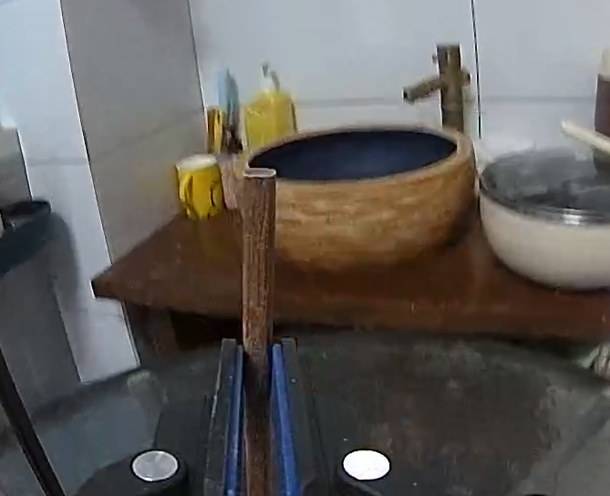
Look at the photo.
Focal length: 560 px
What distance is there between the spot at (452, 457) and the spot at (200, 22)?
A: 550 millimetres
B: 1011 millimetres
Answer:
B
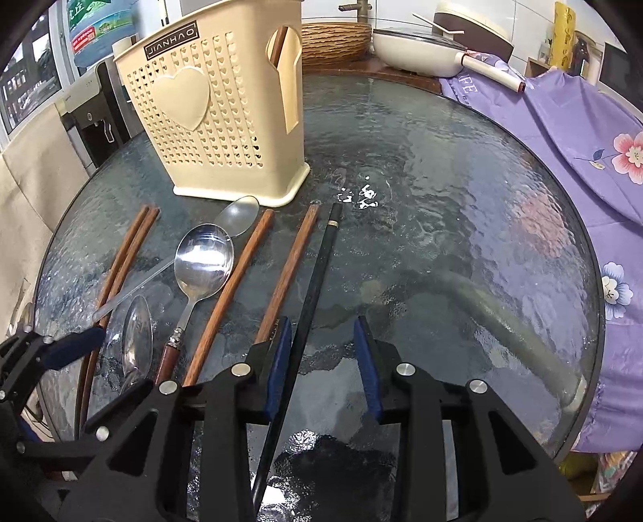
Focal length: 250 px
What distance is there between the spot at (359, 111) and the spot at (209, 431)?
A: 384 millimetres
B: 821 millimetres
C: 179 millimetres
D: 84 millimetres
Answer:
A
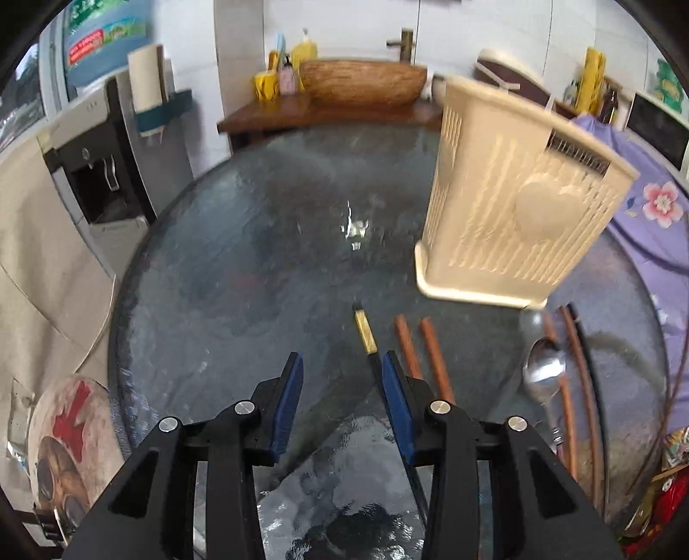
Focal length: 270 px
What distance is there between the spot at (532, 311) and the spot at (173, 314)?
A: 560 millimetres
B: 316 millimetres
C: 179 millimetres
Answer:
B
